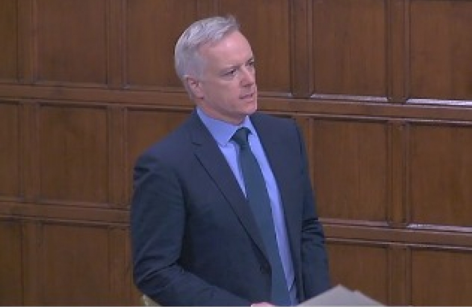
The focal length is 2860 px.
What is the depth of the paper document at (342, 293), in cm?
591.8
